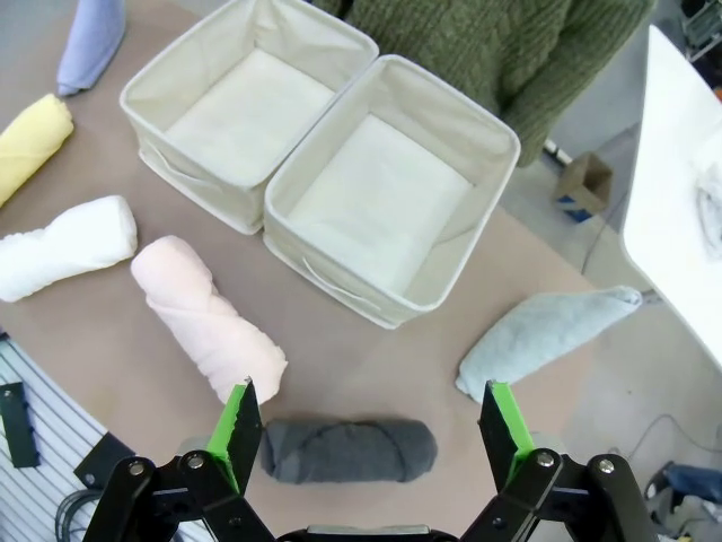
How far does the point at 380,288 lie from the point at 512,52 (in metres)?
0.397

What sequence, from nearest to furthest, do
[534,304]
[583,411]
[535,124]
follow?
[534,304] → [535,124] → [583,411]

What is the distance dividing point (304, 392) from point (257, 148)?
0.341 meters

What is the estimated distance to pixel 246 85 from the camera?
0.565 meters

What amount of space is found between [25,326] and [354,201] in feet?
1.651

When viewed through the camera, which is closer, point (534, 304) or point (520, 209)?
point (534, 304)

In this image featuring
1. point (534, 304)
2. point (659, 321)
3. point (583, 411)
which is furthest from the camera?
point (659, 321)

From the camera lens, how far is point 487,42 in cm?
49.0

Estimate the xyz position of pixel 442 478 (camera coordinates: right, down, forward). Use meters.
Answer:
(0.113, 0.274, 0.518)

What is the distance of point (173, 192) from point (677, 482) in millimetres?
2620

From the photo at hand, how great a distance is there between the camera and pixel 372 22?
0.531m

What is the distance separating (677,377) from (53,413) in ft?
9.025

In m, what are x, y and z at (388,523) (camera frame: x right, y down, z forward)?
(0.036, 0.328, 0.487)

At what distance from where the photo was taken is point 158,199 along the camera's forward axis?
1.657 ft

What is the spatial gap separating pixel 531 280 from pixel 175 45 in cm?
61.5

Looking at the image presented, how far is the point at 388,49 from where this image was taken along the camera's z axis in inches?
22.21

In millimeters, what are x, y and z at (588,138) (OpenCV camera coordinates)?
(1224, -771, 1884)

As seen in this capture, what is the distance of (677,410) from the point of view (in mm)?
1815

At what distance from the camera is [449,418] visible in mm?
538

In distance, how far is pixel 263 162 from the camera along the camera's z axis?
546 millimetres

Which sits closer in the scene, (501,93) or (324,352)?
(324,352)

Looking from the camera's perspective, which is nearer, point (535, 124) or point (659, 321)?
point (535, 124)

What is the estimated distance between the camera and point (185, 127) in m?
0.530
